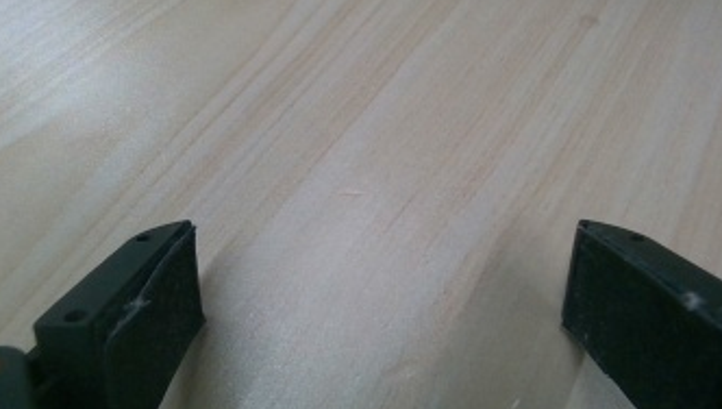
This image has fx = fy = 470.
Query: Can you tell how far the spot at (340, 196) is from the camera? Measure in millimetres. Tell me briefly.
Result: 121 millimetres or so.
Query: Please report the distance between the lens and the spot at (151, 155). Measure in millimetres. Tell me briefly.
Result: About 124 millimetres from the camera.
Query: What depth would a depth sensor at the camera report for the spot at (649, 118)? Measure in millimetres. Tell me briefly.
Result: Looks like 137 millimetres.
Query: Is the spot at (701, 31) farther from the camera than the spot at (379, 207), or is it the other way around? Tell me briefly.
Result: The spot at (701, 31), I'd say.
Query: The spot at (331, 270) closer than 80 millimetres to the lens?
Result: no
Query: Along the viewing direction, how far away is the spot at (127, 116)? Measure in millimetres. Tell me briefly.
Result: 130 millimetres or so.
